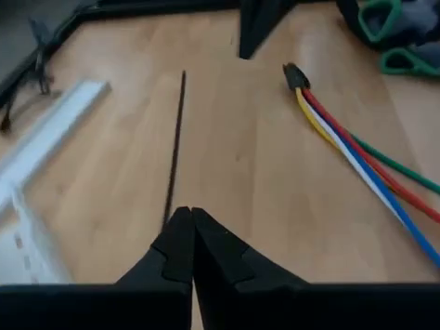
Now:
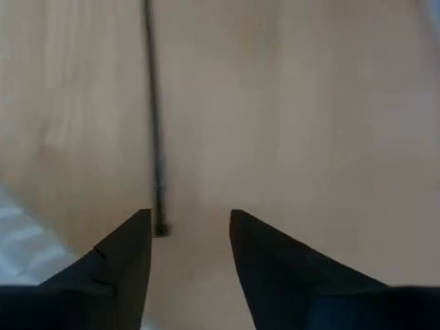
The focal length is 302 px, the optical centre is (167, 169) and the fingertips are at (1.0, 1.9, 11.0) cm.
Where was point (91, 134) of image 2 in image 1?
[122, 227]
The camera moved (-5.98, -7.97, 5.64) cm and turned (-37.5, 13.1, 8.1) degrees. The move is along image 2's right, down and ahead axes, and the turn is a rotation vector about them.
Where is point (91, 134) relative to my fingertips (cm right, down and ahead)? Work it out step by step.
Same point in image 1: (122, 227)
Lens distortion: small
With the camera's turn undone = (122, 227) rotated by (37.5, -13.1, -8.1) degrees = (32, 27)
Shift in y = 27 - 134 = -107 px
Pixels from centre = 27 - 169 = -142 px
Depth = (focal length * move down - pixels from centre * move ahead) / shift = (302 * (-7.97) - (-142) * 5.64) / (-107) = (-2406.94 - (-800.88)) / (-107) = -1606.06 / (-107) = 15.0 cm
Right of the camera = (x - centre x) * depth / focal length = (91 - 167) * 15.0 / 302 = -3.8 cm
Down from the camera = (y - centre y) * depth / focal length = (134 - 169) * 15.0 / 302 = -1.7 cm
Offset = (right, down, depth) - fingertips = (-3.8, -1.7, 15.0) - (1.0, 1.9, 11.0) = (-4.8, -3.6, 4.0) cm
Would the fingertips close on that exact spot? no
